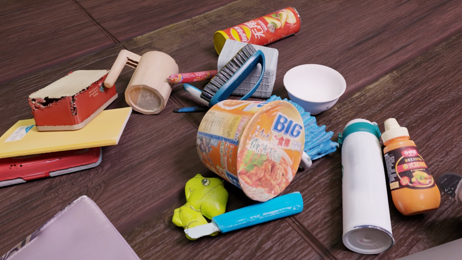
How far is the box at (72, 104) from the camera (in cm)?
69.8
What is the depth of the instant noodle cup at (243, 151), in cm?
59.1
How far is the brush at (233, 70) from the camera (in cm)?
69.3
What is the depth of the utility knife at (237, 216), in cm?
55.6
